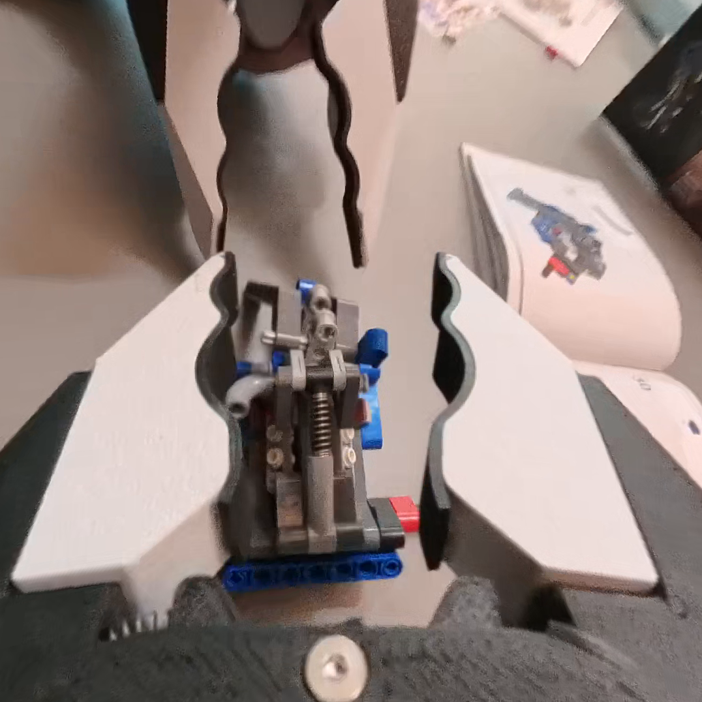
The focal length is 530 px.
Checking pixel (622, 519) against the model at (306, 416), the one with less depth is pixel (622, 519).
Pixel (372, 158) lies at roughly 8 inches from the camera.
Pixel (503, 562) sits 3 inches from the camera.
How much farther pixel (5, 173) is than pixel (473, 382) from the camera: 4 inches.
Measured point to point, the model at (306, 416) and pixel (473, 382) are 3 inches apart.
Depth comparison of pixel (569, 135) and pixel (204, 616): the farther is pixel (569, 135).
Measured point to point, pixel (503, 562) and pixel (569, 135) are 14 inches apart.
